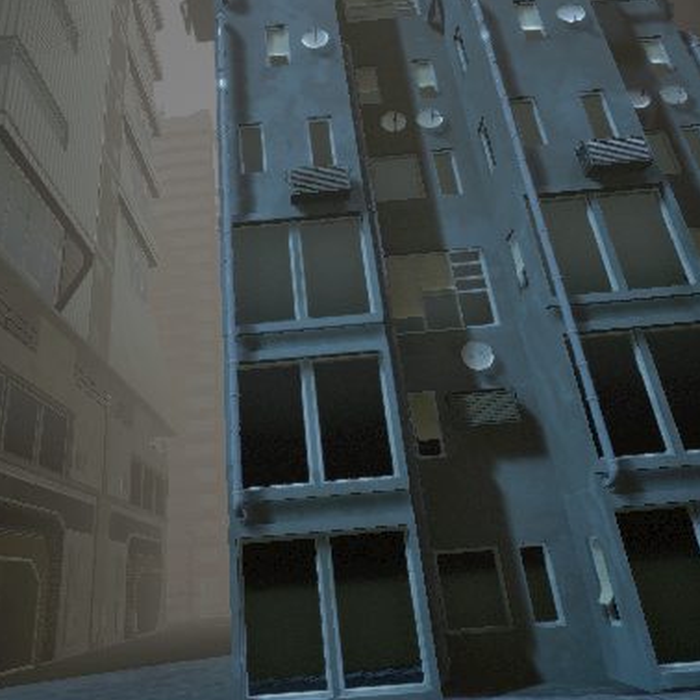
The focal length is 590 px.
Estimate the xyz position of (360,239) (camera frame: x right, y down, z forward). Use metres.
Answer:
(0.16, -2.25, 11.93)

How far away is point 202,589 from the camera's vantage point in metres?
65.9

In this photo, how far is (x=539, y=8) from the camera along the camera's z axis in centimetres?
1423

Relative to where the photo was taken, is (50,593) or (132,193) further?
(132,193)

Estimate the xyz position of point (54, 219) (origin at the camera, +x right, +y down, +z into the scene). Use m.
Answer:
(-13.01, -5.75, 24.52)

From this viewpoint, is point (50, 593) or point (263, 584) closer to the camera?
point (263, 584)

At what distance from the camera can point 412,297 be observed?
13.1m

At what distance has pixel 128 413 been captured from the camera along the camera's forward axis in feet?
106

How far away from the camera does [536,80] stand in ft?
43.9

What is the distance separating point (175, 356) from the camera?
75582 millimetres

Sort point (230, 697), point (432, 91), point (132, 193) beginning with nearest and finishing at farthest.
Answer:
1. point (230, 697)
2. point (432, 91)
3. point (132, 193)

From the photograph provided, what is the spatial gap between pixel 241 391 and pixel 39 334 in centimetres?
1419

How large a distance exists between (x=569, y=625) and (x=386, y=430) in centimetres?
453

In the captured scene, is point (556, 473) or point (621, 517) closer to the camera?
point (621, 517)

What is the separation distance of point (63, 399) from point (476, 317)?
17.4 metres

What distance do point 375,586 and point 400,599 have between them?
0.43 meters

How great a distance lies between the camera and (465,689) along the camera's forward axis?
10.4 metres

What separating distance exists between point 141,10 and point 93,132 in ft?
62.8

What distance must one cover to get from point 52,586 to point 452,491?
55.1 feet

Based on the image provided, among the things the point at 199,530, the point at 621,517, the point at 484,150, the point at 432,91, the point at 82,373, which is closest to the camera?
the point at 621,517

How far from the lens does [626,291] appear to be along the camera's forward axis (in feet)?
37.5

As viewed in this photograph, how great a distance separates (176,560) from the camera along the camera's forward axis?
219 ft

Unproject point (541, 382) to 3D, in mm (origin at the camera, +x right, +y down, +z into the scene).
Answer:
(3644, 591, 11995)
